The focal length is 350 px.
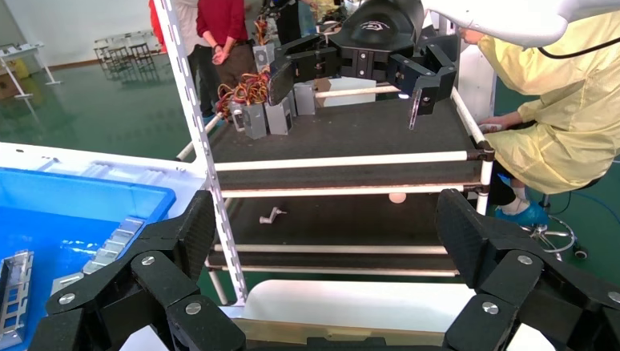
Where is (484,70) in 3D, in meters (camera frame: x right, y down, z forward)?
(0.908, -0.546, 1.835)

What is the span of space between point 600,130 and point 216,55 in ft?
9.382

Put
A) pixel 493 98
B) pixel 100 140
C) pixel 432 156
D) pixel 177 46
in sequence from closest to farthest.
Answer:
1. pixel 177 46
2. pixel 432 156
3. pixel 493 98
4. pixel 100 140

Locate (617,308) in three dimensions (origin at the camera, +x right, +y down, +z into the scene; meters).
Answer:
(0.077, 0.033, 0.087)

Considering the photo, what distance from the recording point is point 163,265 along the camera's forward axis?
0.102 metres

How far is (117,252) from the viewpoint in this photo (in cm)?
46.7

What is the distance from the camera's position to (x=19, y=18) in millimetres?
5306

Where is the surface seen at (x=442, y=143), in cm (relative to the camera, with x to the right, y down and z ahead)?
(44.2, -10.8, 117.1)

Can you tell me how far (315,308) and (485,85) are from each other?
164.8cm

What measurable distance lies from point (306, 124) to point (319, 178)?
1.467 feet

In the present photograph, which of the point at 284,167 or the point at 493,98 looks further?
the point at 493,98

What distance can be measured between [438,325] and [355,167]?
0.574 metres

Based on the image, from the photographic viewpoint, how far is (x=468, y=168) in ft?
3.482

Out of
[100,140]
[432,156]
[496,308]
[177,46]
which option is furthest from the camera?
[100,140]

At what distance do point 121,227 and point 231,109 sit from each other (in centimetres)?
110.8

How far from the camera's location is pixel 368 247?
135.8 cm

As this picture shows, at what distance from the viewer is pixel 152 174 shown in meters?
0.669

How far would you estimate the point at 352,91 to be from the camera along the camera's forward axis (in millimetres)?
1618

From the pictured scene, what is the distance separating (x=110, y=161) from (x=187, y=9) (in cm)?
296.9

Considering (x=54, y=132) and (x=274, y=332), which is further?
(x=54, y=132)

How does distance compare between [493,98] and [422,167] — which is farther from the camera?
[493,98]

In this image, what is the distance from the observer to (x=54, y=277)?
43.9cm

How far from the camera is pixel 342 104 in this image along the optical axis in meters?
1.734
